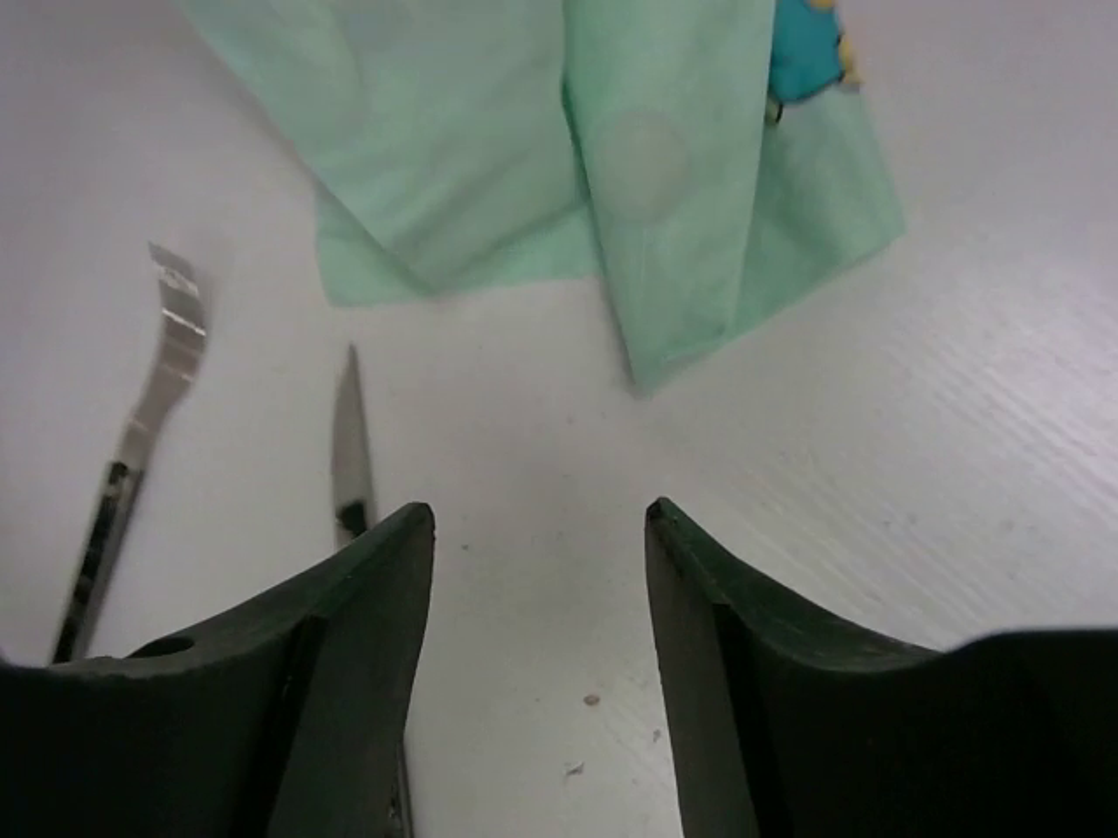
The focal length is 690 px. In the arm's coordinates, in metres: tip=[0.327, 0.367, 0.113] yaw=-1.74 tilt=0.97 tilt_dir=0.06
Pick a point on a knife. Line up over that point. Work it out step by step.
Knife: pixel (355, 505)
Spot straight below the gripper: (621, 496)
Gap right in the picture: about -0.100 m
Gap up in the picture: about -0.003 m
Picture right, in the arm's axes = (cos(yaw), sin(yaw)) = (cos(-1.74), sin(-1.74)) = (-0.168, -0.986)
Picture up, in the arm's axes = (-sin(yaw), cos(yaw)) = (0.986, -0.168)
Move = gap right * picture right + gap up * picture up = -0.100 * (-0.168, -0.986) + (-0.003) * (0.986, -0.168) = (0.014, 0.099) m
Target = tip + move = (0.327, 0.367) + (0.014, 0.099) = (0.341, 0.466) m
Distance to move = sqrt(0.014^2 + 0.099^2) = 0.100 m
Lined up before the move (within 0.02 m)? 0.100 >= 0.02, so no
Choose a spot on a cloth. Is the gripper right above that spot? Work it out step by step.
Cloth: pixel (676, 149)
Spot straight below the gripper: (621, 496)
Gap right in the picture: about 0.022 m
Gap up in the picture: about 0.106 m
Picture right, in the arm's axes = (cos(yaw), sin(yaw)) = (cos(-1.74), sin(-1.74)) = (-0.168, -0.986)
Picture up, in the arm's axes = (-sin(yaw), cos(yaw)) = (0.986, -0.168)
Move = gap right * picture right + gap up * picture up = 0.022 * (-0.168, -0.986) + 0.106 * (0.986, -0.168) = (0.101, -0.040) m
Target = tip + move = (0.327, 0.367) + (0.101, -0.040) = (0.428, 0.327) m
Distance to move = sqrt(0.101^2 + (-0.040)^2) = 0.109 m
Lined up (within 0.02 m)? 0.109 >= 0.02, so no
